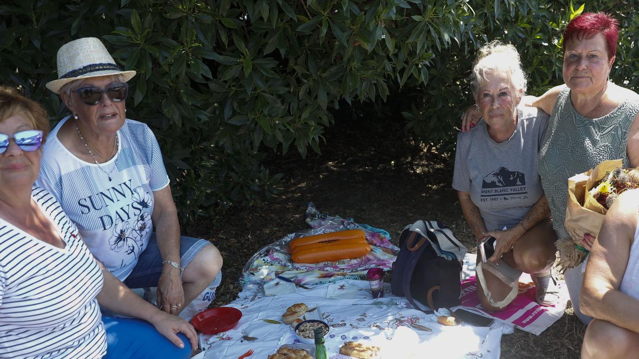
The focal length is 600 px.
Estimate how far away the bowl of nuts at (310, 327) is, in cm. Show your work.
Opposite edges: (295, 332), (329, 325)
Physical span ≈ 22.4 cm
Span in the image = √((329 - 295)² + (332 - 325)²) = 35 px
Depth = focal length · physical span / span in the image = 600 · 22.4 / 35 = 384.0 cm
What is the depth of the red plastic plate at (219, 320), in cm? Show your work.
Opposite edges: (193, 327), (241, 313)
Physical span ≈ 33.8 cm
Span in the image = √((241 - 193)² + (327 - 313)²) = 50 px
Depth = focal length · physical span / span in the image = 600 · 33.8 / 50 = 405.6 cm
